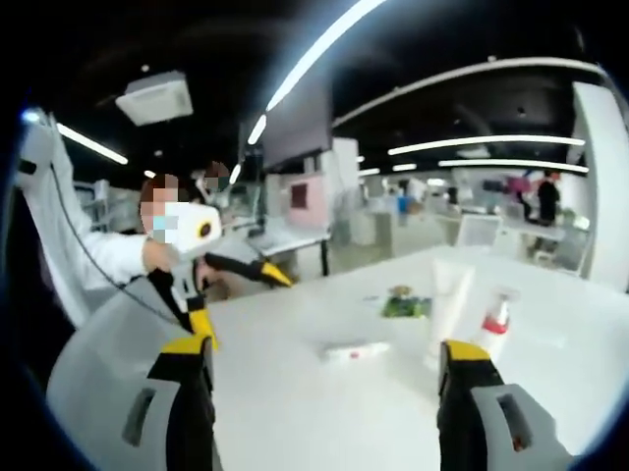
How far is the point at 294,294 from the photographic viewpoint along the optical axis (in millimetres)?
615

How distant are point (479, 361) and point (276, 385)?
12.29 inches

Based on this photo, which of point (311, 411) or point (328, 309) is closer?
point (311, 411)

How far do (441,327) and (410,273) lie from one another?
1.574 feet

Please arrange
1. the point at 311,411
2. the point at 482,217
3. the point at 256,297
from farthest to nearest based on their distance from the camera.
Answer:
the point at 482,217, the point at 256,297, the point at 311,411

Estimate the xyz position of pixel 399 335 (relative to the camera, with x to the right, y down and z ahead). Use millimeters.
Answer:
(150, 184, 387)

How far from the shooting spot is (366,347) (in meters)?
0.329

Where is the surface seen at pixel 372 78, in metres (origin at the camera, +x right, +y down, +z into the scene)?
(0.652, -2.400, 2.212)

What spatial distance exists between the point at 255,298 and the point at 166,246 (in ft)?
1.309

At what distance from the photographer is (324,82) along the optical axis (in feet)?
1.849

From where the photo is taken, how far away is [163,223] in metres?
0.212

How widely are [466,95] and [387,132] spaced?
1974mm

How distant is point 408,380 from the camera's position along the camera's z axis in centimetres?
26.5

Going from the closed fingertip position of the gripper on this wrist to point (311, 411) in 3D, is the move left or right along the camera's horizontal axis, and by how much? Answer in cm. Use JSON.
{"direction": "left", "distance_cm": 3.4}

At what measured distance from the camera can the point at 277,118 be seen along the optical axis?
0.852 meters

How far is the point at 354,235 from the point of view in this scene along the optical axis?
3.648 metres

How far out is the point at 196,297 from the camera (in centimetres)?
20.5

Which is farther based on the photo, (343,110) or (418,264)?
(343,110)

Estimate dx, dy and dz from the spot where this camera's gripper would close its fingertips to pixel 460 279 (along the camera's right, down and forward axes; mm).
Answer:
(168, -11, 111)

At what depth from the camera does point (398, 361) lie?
0.312 meters

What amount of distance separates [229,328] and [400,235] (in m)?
2.787

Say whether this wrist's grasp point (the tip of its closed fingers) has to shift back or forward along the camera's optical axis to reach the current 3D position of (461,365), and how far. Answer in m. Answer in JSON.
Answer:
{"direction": "back", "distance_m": 0.064}

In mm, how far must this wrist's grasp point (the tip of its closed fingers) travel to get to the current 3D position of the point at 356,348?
239

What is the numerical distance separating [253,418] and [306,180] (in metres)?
0.840

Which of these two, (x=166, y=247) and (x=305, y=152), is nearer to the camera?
(x=166, y=247)

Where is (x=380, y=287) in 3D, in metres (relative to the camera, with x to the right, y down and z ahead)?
(0.167, 0.130, 0.626)

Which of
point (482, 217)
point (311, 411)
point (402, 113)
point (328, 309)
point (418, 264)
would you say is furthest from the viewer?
point (402, 113)
